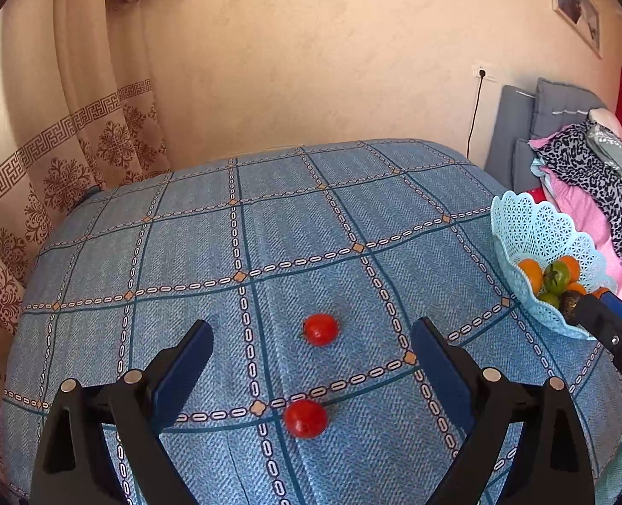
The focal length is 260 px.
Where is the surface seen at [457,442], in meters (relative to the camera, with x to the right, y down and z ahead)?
(0.110, 0.144, 0.135)

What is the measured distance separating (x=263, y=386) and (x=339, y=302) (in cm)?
9.9

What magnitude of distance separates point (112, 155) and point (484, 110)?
165.5cm

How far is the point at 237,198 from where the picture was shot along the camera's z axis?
34.6cm

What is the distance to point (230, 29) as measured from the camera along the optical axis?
660 millimetres

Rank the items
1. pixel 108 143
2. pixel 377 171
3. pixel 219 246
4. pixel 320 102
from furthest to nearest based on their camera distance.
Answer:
pixel 320 102 > pixel 108 143 > pixel 377 171 > pixel 219 246

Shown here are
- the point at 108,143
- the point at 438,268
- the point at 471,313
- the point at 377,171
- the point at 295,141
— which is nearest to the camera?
the point at 471,313

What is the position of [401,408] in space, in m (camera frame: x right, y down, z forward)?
(0.067, 0.117, 0.163)

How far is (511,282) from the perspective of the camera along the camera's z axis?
0.618 feet

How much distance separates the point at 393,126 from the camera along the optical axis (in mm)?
1064

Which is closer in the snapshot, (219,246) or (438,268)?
(438,268)

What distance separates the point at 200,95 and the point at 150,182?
0.637 m

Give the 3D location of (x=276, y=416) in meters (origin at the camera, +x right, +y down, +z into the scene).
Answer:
(-0.025, 0.118, 0.161)

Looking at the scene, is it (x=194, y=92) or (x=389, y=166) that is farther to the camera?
(x=194, y=92)

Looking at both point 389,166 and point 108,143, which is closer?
point 389,166

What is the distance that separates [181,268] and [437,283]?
268 millimetres

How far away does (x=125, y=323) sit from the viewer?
8.00 inches

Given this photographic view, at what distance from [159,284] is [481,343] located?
1.039 feet

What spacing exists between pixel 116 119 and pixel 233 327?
2.148 ft

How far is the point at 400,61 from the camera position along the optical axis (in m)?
0.848

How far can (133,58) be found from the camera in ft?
1.869

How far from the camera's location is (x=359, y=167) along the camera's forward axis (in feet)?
1.326

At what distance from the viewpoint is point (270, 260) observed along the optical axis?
0.865ft
